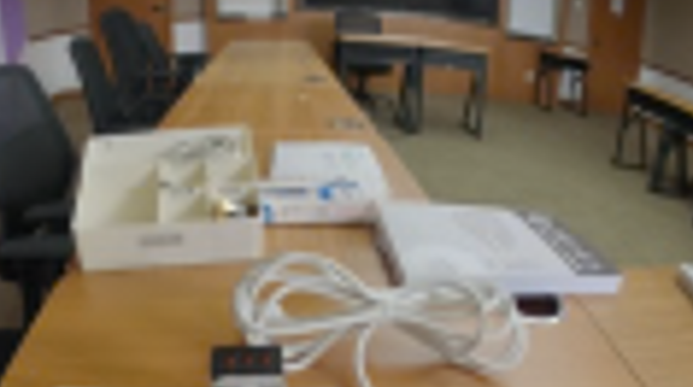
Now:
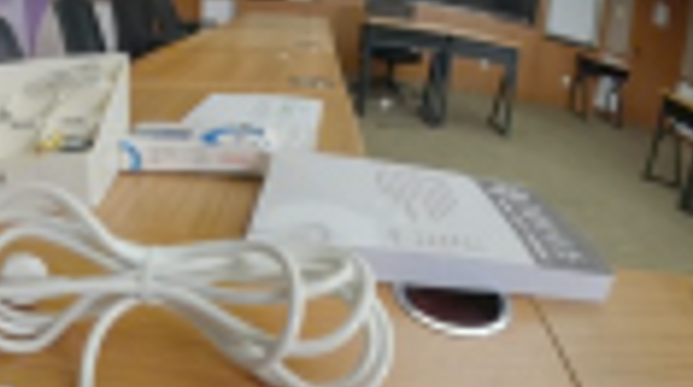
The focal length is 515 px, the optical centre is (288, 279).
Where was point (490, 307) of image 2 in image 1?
[551, 303]
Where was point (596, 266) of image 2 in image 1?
[611, 270]
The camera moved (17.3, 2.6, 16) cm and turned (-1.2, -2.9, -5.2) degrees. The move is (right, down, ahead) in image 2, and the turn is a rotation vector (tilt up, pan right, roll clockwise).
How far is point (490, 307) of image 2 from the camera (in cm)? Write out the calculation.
In image 1: (551, 303)
Lens distortion: too large to triangulate
Depth ≈ 33.8 cm
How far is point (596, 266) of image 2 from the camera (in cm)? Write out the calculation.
In image 1: (611, 270)
Lens distortion: too large to triangulate
Depth ≈ 35.1 cm
